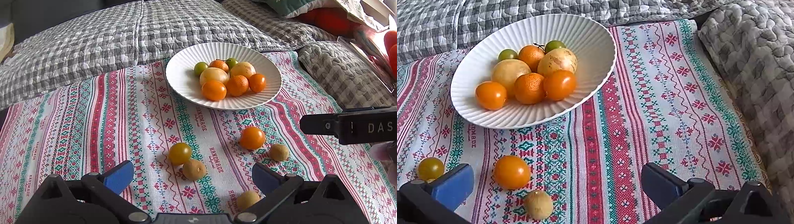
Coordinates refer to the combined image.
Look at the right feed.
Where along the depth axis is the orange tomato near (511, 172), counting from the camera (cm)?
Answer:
23.7
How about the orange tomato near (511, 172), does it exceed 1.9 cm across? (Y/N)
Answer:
Y
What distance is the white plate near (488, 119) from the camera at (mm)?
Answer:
274
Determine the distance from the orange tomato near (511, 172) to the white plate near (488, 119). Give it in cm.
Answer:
6.7
